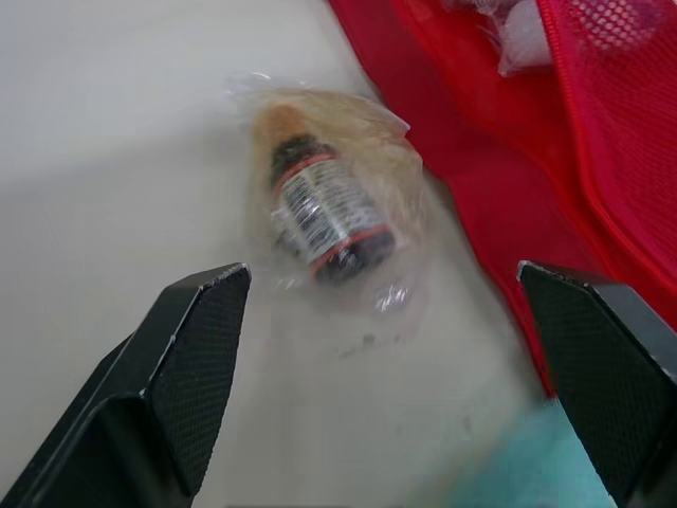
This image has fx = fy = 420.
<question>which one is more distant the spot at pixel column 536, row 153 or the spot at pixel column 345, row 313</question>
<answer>the spot at pixel column 536, row 153</answer>
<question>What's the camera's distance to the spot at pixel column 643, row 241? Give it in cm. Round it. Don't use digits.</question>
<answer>thirteen centimetres</answer>
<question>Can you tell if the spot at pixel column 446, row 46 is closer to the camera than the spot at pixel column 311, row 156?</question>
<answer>no</answer>
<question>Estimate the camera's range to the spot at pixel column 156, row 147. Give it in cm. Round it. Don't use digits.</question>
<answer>fourteen centimetres</answer>
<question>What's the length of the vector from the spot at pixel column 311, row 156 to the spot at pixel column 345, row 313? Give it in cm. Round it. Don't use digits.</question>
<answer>five centimetres</answer>
